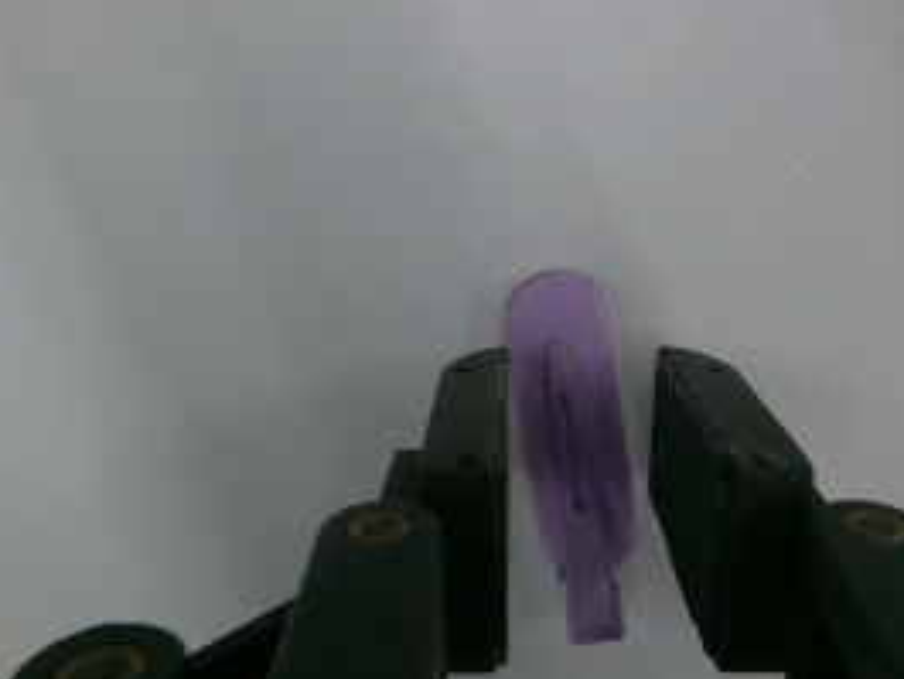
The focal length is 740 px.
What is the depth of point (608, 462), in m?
0.10
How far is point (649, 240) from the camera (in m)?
0.11
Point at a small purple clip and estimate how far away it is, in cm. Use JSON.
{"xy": [557, 329], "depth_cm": 10.0}
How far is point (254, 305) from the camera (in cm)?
11.5
